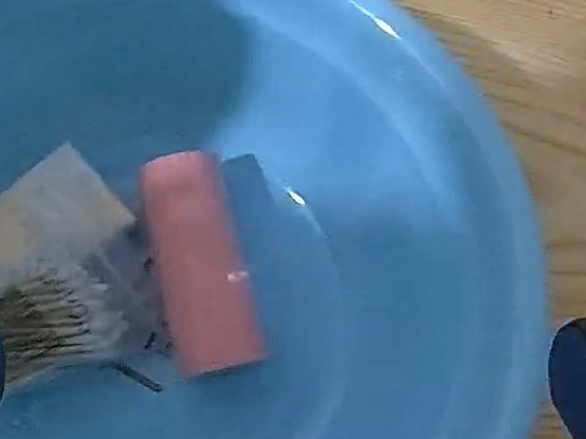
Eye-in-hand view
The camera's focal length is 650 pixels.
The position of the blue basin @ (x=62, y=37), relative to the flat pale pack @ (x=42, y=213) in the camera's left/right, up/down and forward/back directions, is 4 mm to the right, 69 mm up and 15 mm forward.
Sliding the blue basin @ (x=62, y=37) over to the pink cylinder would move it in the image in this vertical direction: down.
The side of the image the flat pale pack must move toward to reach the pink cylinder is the right.
